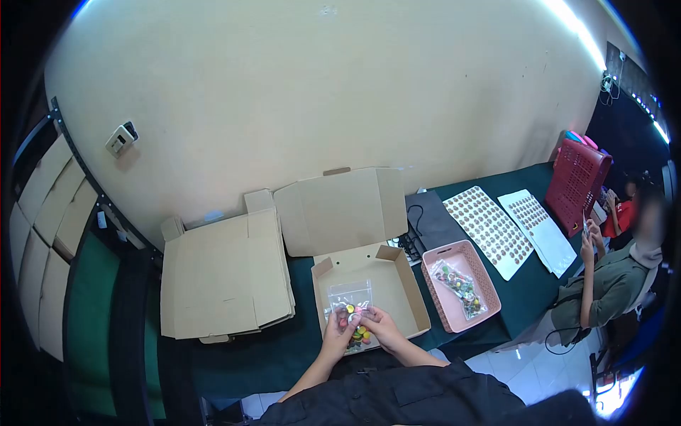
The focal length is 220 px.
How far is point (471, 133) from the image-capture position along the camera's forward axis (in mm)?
818

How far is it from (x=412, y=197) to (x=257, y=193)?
67.5 centimetres

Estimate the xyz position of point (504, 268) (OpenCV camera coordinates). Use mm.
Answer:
(674, 220, 712)

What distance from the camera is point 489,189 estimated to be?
1.02 m

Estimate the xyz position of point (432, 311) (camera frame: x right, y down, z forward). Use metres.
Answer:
(0.309, 0.335, 0.668)

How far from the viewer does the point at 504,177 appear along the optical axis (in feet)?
3.51

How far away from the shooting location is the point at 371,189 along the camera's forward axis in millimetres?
826

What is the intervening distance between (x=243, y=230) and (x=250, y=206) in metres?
0.09

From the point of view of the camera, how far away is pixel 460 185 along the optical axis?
40.90 inches

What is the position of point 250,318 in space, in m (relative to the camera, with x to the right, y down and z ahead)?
(-0.242, 0.264, 0.480)

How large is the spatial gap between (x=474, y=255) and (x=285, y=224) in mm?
742

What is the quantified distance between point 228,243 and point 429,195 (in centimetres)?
88.3

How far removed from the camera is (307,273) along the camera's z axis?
80.1 cm

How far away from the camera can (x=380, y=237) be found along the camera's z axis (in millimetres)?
862

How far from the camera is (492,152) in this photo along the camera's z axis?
911 millimetres

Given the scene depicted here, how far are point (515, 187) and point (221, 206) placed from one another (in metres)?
1.57

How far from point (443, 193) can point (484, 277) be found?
469 mm

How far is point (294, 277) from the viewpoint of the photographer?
30.88 inches
